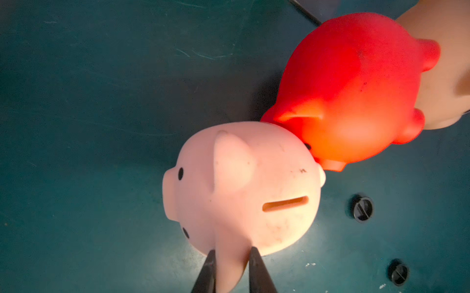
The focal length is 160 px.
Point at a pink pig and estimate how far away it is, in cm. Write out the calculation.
Pixel: (245, 180)
Edge pixels: (183, 233), (304, 145)
Apparent size = √((304 - 183)² + (233 - 145)²) = 150 px
Actual size ≈ 8.9 cm
Depth = focal length · actual size / apparent size = 160 · 8.9 / 150 = 9.5 cm
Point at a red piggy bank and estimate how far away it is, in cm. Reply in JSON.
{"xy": [350, 86], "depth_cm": 10.8}
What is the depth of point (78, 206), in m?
0.159
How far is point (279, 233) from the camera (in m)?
0.094
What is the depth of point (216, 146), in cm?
8.5
